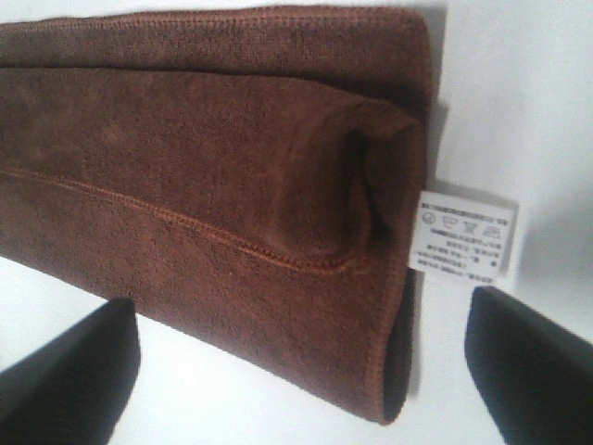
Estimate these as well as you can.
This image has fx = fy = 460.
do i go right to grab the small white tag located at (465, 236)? yes
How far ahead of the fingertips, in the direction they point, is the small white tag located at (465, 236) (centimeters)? approximately 3.2 cm
